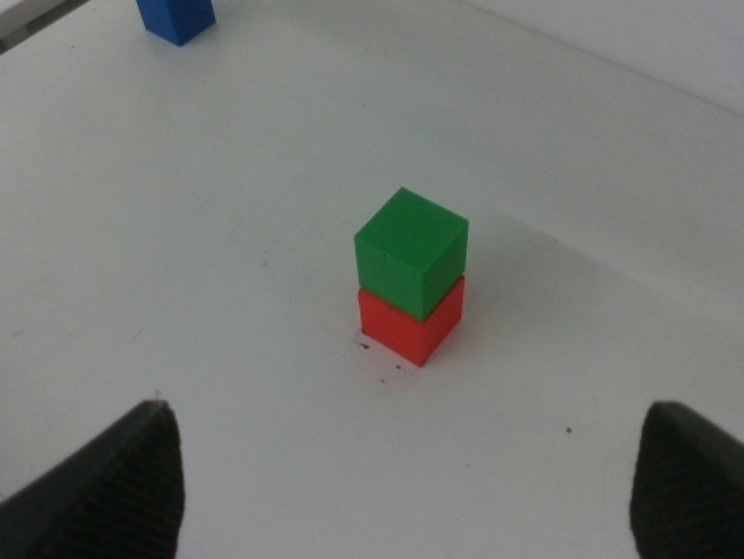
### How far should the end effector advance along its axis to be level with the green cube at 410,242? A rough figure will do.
30 cm

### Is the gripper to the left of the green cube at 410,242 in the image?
yes

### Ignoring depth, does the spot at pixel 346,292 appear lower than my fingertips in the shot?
no

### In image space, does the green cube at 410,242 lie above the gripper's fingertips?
yes

